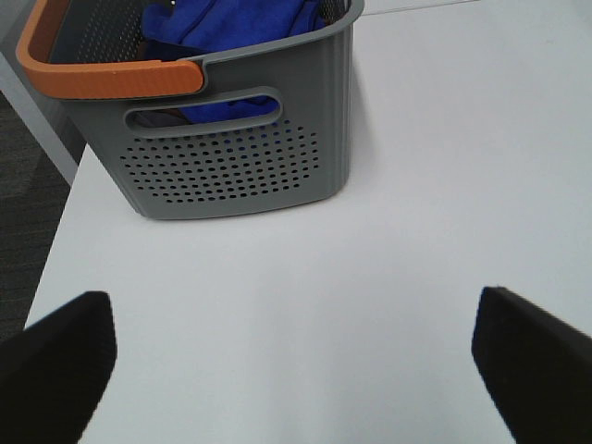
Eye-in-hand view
Tell me: the basket at <231, 166> or the orange handle at <102, 79>, which is nearer the camera?
A. the orange handle
B. the basket
A.
Give me the range from the camera to the towel at <235, 24>.
A. 31.8 in
B. 14.6 in
C. 9.9 in
D. 21.5 in
D.
Checking: how far is the orange handle at <102, 79> from point <546, 67>?
A. 20.2 in
B. 10.0 in
A.
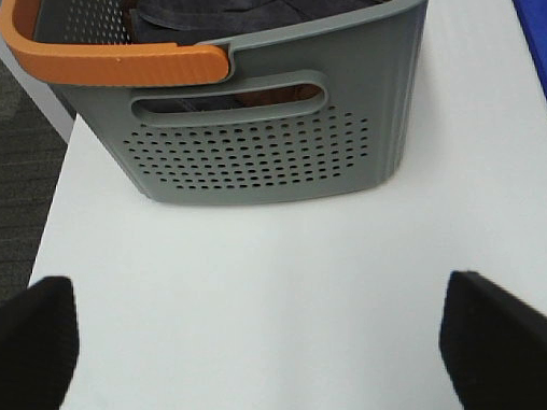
Tell me: point <353, 377> or point <436, 12>, which is nearer the camera?
A. point <353, 377>
B. point <436, 12>
A.
Give me the range from the camera to point <304, 132>.
A. 3.9 in
B. 13.9 in
C. 7.3 in
D. 2.0 in
B.
Checking: how far is point <353, 377> from point <436, 12>?
A. 3.7 in
B. 7.3 in
C. 27.9 in
D. 14.3 in
D.
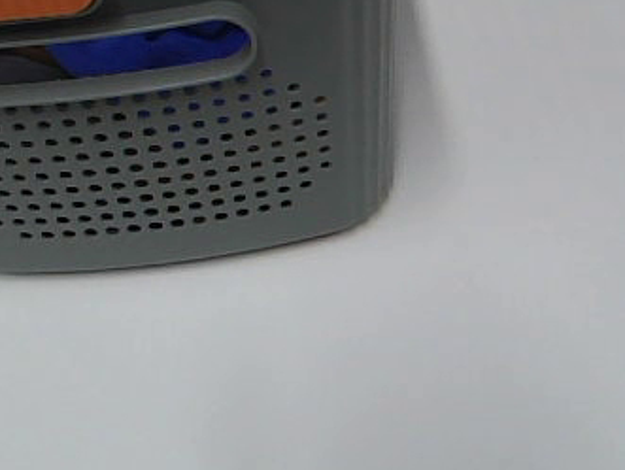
Give me the range from the camera to the basket at <174, 165>.
A. 15.7 in
B. 9.4 in
C. 26.3 in
A.
Checking: how far is point <388, 34> from point <620, 319>?
A. 23.7 in
B. 6.5 in
C. 45.2 in
D. 12.4 in
B.
